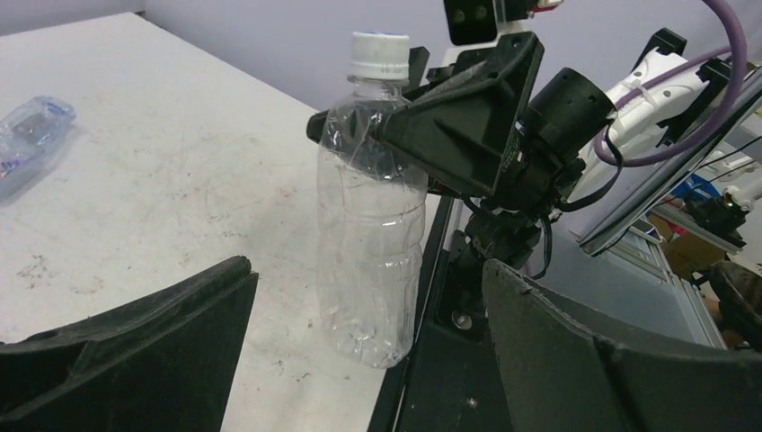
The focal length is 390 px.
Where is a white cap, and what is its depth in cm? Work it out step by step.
Position in the image: (379, 49)
Opposite edges: (351, 54), (408, 58)
Size in pixels = √((408 - 351)² + (58 - 54)²) = 57 px
True size ≈ 2.8 cm
Distance = focal length × true size / size in pixels = 390 × 2.8 / 57 = 19.2 cm
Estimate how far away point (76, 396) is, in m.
0.063
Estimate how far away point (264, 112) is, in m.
0.685
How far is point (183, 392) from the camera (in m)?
0.097
